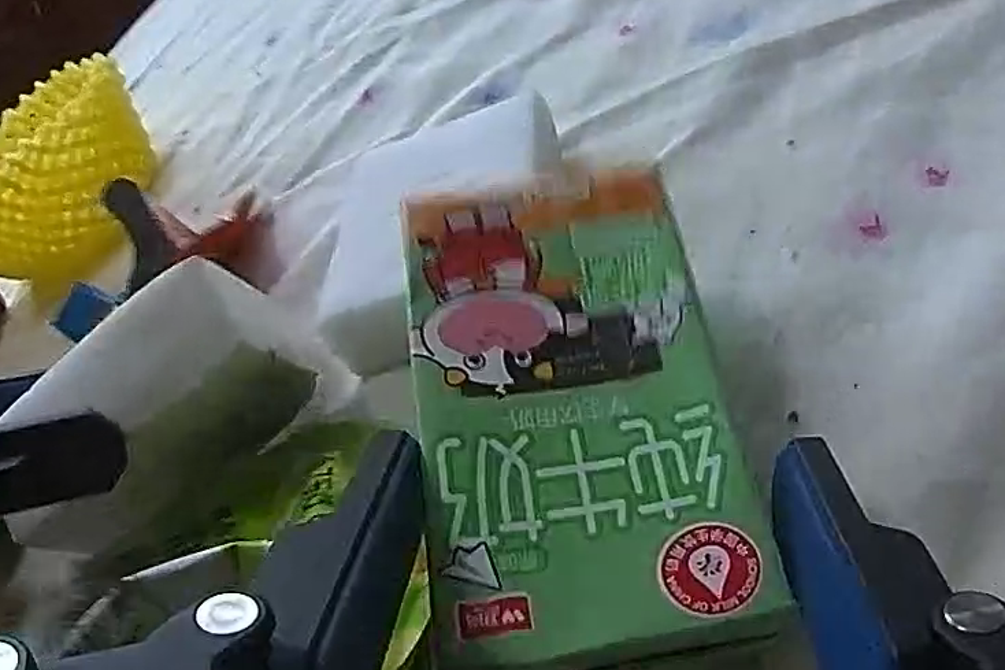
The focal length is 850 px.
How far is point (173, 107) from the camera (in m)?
0.385
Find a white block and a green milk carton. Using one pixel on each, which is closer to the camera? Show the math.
White block: pixel (503, 143), depth ~ 20.7 cm
Green milk carton: pixel (593, 526), depth ~ 10.8 cm
Comparison: 10.8 < 20.7
Answer: green milk carton
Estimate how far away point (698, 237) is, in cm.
18.9
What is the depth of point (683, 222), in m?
0.193
